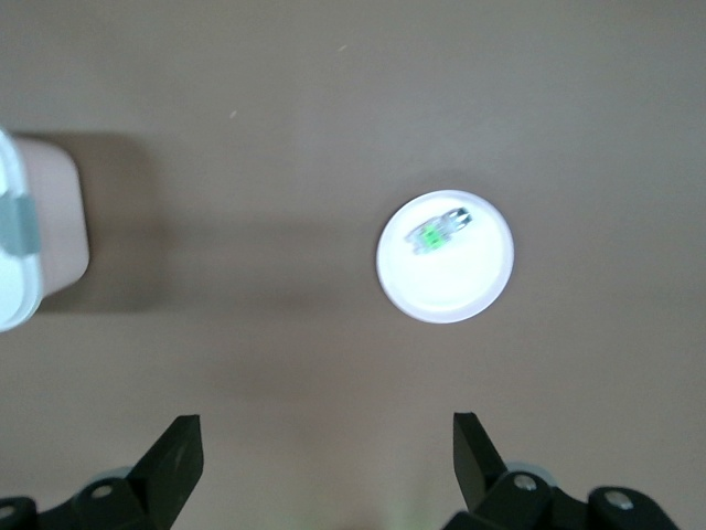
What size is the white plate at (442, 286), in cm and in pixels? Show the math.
Actual size ≈ 18.7 cm
Edges: (377, 256), (513, 256)
Size in pixels = 513 − 377 = 136 px
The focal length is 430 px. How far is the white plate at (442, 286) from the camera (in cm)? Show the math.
Distance = focal length × actual size / size in pixels = 430 × 18.7 / 136 = 59.1 cm
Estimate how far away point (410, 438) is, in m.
0.661
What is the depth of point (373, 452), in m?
0.668
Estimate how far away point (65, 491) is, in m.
0.695
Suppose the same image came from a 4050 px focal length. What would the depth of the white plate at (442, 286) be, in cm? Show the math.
Distance = focal length × actual size / size in pixels = 4050 × 18.7 / 136 = 556.9 cm
